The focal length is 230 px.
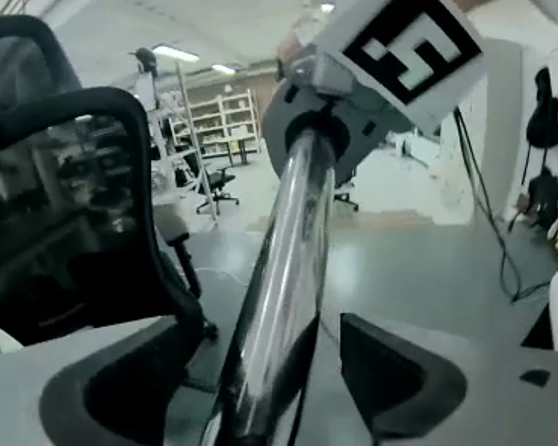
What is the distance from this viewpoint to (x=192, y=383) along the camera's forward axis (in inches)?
32.95

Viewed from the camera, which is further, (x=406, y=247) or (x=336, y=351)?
(x=406, y=247)

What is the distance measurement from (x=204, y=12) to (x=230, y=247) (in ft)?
10.658

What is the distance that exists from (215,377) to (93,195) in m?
0.923

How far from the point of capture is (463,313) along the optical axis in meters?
0.975

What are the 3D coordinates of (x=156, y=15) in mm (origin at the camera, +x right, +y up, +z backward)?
(-1516, 2627, -1987)

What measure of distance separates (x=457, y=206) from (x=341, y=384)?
2.524m

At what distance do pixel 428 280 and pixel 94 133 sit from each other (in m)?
1.586

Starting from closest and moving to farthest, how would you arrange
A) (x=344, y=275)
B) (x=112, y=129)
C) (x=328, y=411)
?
(x=112, y=129) < (x=328, y=411) < (x=344, y=275)

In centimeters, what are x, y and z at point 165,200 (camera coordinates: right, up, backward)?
(-108.5, 21.0, -201.9)

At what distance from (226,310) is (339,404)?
75.8 cm

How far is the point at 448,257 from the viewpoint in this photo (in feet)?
4.419

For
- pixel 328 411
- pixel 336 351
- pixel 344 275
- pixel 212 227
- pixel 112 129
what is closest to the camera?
pixel 112 129

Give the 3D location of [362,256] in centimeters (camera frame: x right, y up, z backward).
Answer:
(56.8, -23.0, -152.3)

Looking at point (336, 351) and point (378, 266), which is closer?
point (336, 351)

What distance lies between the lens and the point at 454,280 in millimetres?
1178

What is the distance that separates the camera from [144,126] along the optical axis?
0.320 m

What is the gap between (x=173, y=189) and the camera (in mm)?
1935

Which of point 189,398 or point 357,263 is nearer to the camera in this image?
point 189,398

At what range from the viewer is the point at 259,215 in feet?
9.851

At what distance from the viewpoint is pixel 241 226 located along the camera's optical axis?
276.8 cm

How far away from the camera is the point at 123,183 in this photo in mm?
334

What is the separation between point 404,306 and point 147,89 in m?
2.284
